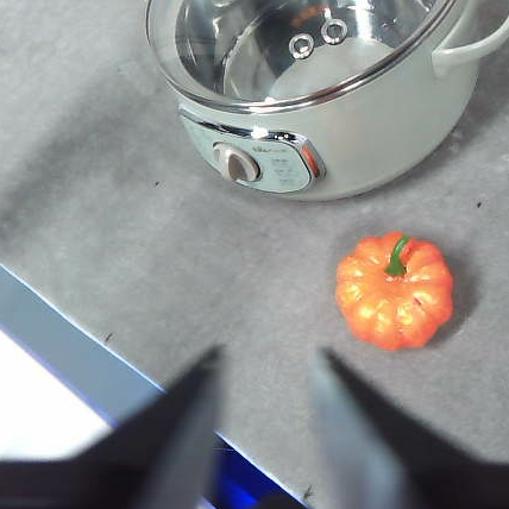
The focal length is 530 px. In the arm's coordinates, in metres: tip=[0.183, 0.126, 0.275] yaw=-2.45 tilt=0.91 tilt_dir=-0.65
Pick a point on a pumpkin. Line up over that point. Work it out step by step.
Pumpkin: pixel (394, 289)
Where the gripper would land: (376, 479)
Gap right in the image ≈ 0.028 m
Gap up in the image ≈ 0.109 m
Image right, in the arm's axes = (cos(yaw), sin(yaw)) = (cos(-2.45), sin(-2.45)) = (-0.770, -0.638)
Image up, in the arm's axes = (-sin(yaw), cos(yaw)) = (0.638, -0.770)
Move = gap right * image right + gap up * image up = 0.028 * (-0.770, -0.638) + 0.109 * (0.638, -0.770) = (0.048, -0.102) m
Goal = tip + move = (0.183, 0.126) + (0.048, -0.102) = (0.231, 0.024) m
Distance to move = sqrt(0.048^2 + (-0.102)^2) = 0.113 m
Lined up before moving (within 0.02 m)? 0.113 >= 0.02, so no
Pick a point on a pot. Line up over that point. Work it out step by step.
Pot: pixel (379, 118)
Where the gripper would land: (376, 479)
Gap right in the image ≈ 0.032 m
Gap up in the image ≈ 0.211 m
Image right, in the arm's axes = (cos(yaw), sin(yaw)) = (cos(-2.45), sin(-2.45)) = (-0.770, -0.638)
Image up, in the arm's axes = (-sin(yaw), cos(yaw)) = (0.638, -0.770)
Move = gap right * image right + gap up * image up = 0.032 * (-0.770, -0.638) + 0.211 * (0.638, -0.770) = (0.110, -0.183) m
Goal = tip + move = (0.183, 0.126) + (0.110, -0.183) = (0.293, -0.057) m
Distance to move = sqrt(0.110^2 + (-0.183)^2) = 0.214 m
Lined up before moving (within 0.02 m)? 0.214 >= 0.02, so no
